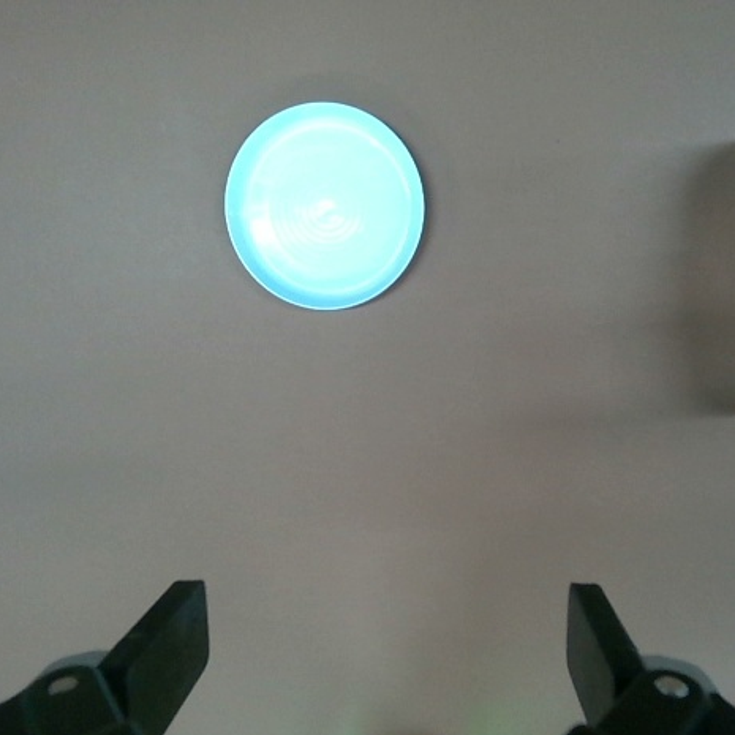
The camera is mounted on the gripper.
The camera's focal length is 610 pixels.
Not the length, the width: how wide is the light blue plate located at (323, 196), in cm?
Something like 18.6 cm.

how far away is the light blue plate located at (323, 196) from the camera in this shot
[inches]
Approximately 22.6 in.

